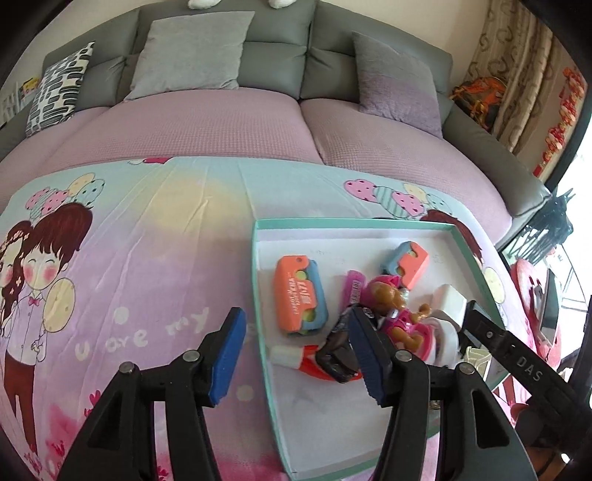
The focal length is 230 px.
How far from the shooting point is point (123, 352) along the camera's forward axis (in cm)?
14.4

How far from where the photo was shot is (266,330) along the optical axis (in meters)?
0.184

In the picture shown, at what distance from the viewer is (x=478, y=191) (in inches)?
20.53

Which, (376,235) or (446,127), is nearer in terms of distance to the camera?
(376,235)

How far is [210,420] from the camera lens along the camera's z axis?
5.23 inches

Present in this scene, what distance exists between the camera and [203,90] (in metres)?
0.529

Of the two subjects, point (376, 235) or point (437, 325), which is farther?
point (376, 235)

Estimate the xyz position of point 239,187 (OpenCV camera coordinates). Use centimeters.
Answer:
(-7.2, -8.8, 28.2)

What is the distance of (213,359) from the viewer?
7.4 centimetres

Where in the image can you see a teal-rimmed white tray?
(259, 281)

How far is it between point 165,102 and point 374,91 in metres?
0.673

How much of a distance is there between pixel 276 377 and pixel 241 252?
12.6cm

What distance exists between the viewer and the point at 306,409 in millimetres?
151

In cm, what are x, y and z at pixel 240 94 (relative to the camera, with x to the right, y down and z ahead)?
(-16.7, -49.5, 55.8)

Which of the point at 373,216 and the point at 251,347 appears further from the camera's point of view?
the point at 373,216

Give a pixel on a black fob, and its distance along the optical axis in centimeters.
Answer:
(336,351), 13.9 centimeters

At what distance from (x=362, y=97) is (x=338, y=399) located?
84.1 centimetres

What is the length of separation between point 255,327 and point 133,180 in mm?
277

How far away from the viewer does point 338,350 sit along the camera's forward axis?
0.455 ft

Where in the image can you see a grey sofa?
[222,121]
